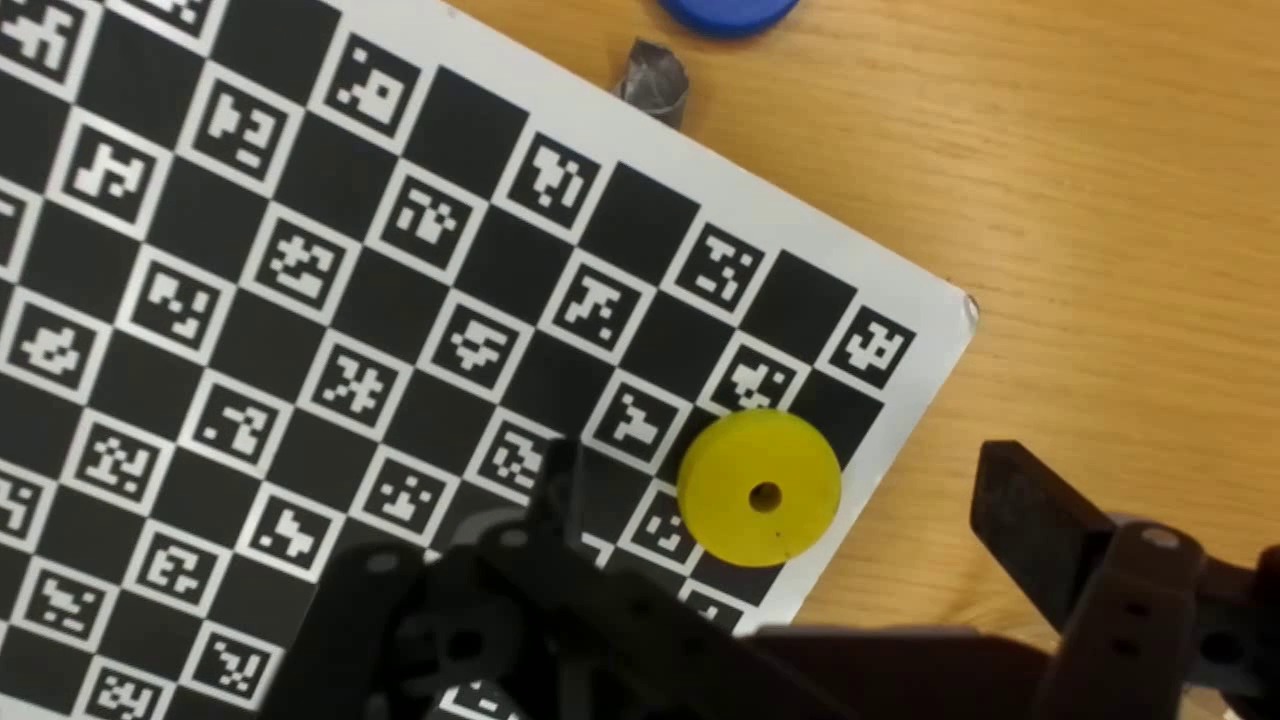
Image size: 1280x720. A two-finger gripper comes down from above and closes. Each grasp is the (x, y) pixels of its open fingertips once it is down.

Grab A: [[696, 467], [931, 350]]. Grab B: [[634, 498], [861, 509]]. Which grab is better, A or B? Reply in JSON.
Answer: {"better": "B", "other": "finger_hits_object"}

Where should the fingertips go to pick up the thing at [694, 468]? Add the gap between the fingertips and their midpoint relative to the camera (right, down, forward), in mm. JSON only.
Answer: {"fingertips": [[639, 530], [871, 424]], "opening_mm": 60, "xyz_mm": [26, 27, 174]}

